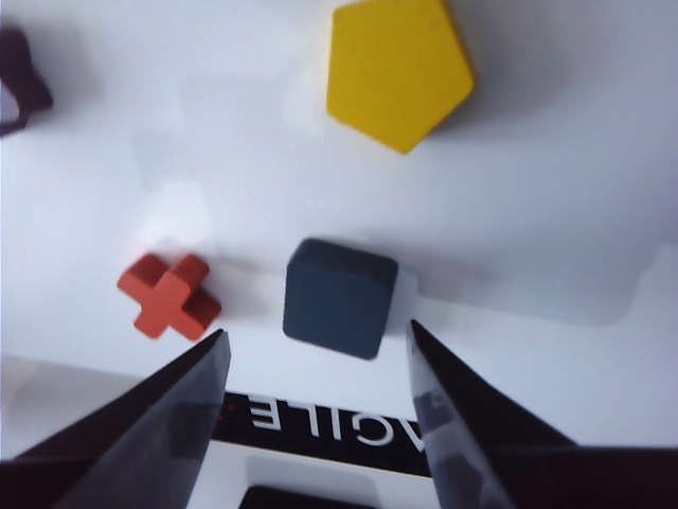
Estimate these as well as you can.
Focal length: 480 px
Point (649, 305) appears at a camera distance of 13.9 centimetres.
Looking at point (572, 304) and point (152, 414), the camera sits closer to point (152, 414).
The real-world distance between point (582, 33) and point (457, 249) is approximately 6.1 centimetres.
